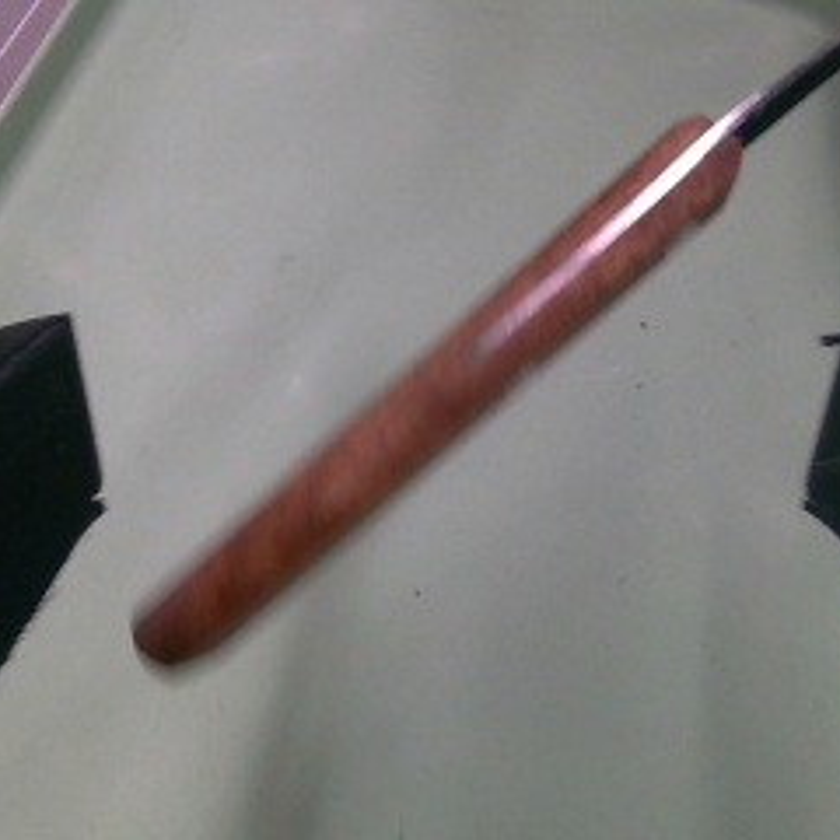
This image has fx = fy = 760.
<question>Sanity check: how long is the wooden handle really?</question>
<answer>About 10.2 cm</answer>
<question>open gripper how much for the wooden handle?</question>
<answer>About 1.1 cm</answer>
